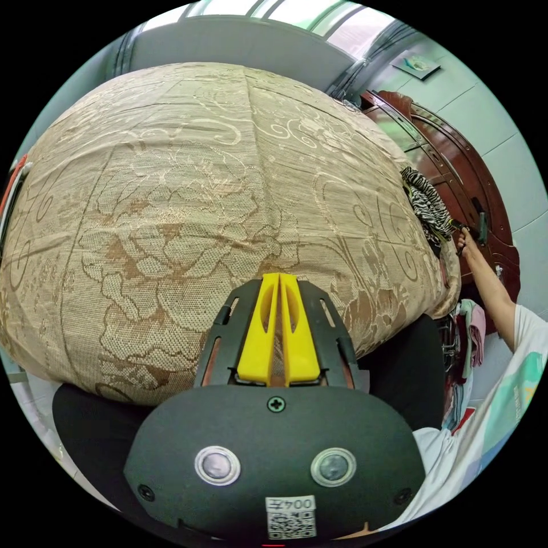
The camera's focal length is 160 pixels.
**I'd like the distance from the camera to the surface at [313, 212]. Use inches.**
The surface at [313, 212] sits about 9.0 inches away.

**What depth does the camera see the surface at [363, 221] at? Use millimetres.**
Around 283 millimetres.

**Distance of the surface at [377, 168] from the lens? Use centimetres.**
Maybe 49.4 centimetres.

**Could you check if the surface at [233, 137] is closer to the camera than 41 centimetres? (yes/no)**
Yes

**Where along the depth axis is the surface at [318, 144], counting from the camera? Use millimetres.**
It's 335 millimetres away.

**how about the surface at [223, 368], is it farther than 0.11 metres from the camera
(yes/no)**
No

